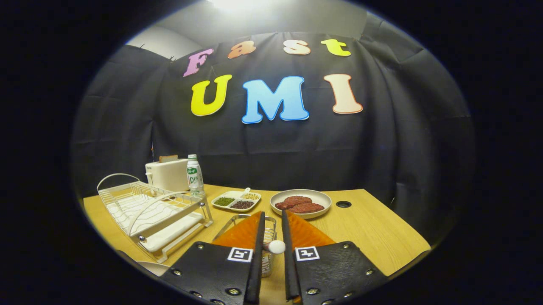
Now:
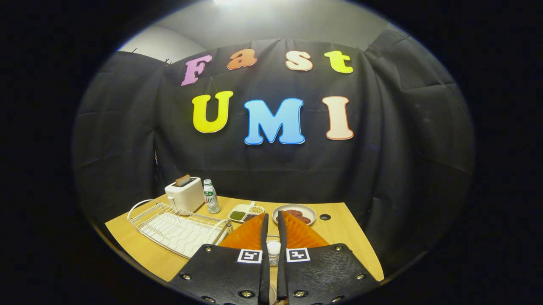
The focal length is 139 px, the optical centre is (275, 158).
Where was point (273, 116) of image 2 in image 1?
[272, 93]
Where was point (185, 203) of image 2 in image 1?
[163, 180]
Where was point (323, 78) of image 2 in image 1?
[322, 60]
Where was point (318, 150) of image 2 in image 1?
[325, 126]
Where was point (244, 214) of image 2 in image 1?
[233, 200]
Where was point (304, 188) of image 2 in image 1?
[313, 173]
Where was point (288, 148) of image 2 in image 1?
[291, 125]
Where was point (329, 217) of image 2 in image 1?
[349, 204]
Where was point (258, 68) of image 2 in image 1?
[257, 55]
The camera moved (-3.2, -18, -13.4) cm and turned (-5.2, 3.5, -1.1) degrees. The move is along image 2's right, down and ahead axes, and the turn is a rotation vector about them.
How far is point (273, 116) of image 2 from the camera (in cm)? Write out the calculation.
In image 1: (272, 93)
Lens distortion: too large to triangulate
Depth by eye ≈ 75.8 cm
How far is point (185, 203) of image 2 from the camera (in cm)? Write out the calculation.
In image 1: (163, 180)
Lens distortion: too large to triangulate
Depth by eye ≈ 50.8 cm
